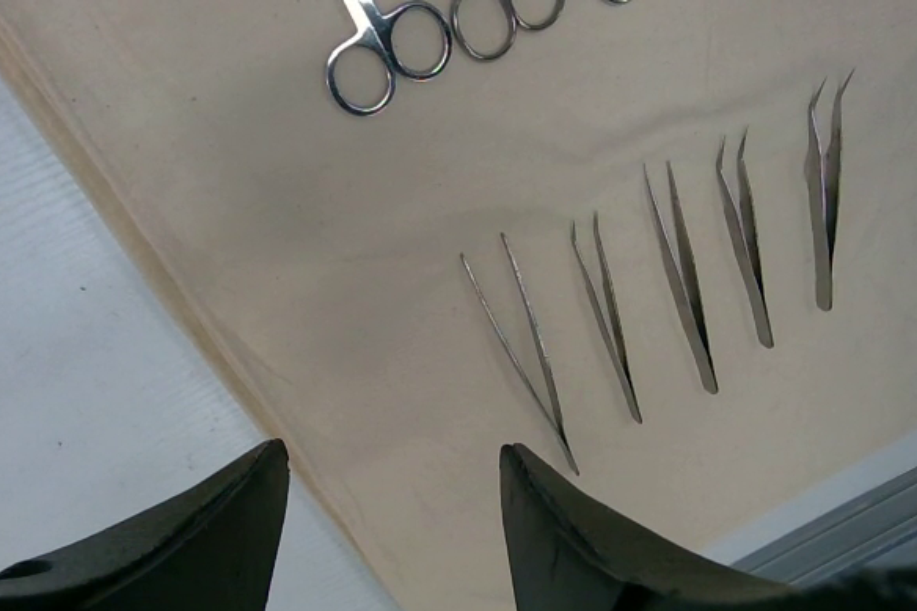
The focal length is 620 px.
Robot, how far forward along the gripper's axis is the cloth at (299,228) from your fingertips? No need to be exact.
Answer: About 134 millimetres
Horizontal alignment with the tweezers at (553,417) requires moving which way, left or right?
Answer: Right
Is the gripper to the left of the cloth in the image? Write 1 for yes and 0 for no.
Answer: 0
How far forward along the approach axis does the tweezers at (553,417) sit relative to the gripper's fingertips? No need to be exact.
Answer: About 112 millimetres
